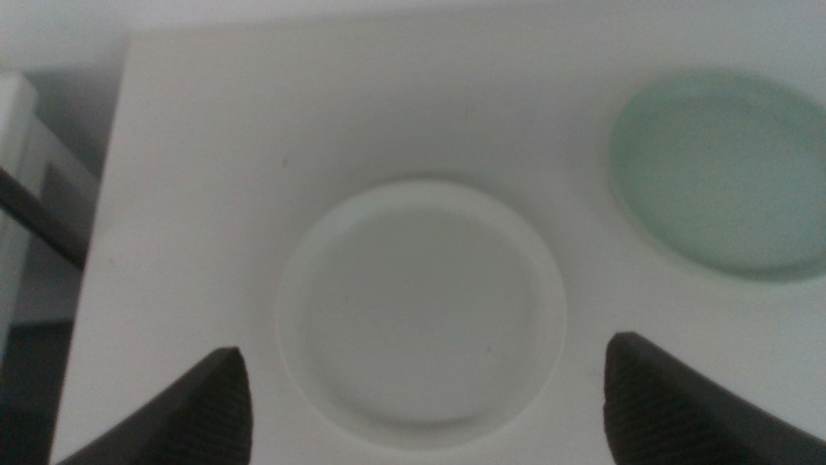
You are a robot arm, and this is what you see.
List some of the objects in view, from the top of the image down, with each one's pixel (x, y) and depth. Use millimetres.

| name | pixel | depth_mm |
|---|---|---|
| green plate | [725, 171] | 424 |
| white plate | [412, 314] | 377 |

